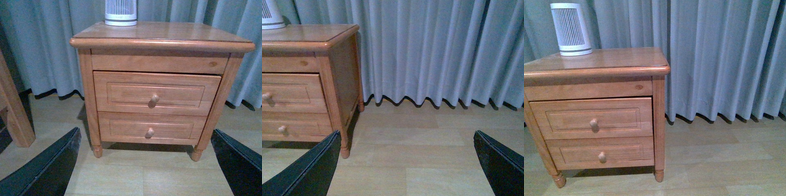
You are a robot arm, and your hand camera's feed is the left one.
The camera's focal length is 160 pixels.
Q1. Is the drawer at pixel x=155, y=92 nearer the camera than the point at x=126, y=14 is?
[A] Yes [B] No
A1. A

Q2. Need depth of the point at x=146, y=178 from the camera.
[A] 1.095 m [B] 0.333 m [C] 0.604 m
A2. C

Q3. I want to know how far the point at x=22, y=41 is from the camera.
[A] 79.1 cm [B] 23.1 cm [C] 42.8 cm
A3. A

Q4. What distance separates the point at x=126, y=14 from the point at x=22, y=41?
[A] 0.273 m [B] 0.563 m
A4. B

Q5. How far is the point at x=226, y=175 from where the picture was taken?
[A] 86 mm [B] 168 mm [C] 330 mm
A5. A

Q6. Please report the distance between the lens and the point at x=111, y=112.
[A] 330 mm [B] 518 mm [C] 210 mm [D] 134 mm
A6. B

